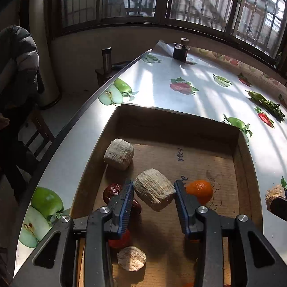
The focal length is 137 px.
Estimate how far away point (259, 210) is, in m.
0.117
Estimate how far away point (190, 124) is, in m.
0.201
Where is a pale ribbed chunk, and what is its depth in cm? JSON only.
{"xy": [154, 189], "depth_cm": 9.9}
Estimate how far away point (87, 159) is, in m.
0.168
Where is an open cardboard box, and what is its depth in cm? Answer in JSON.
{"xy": [241, 158], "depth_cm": 17.9}
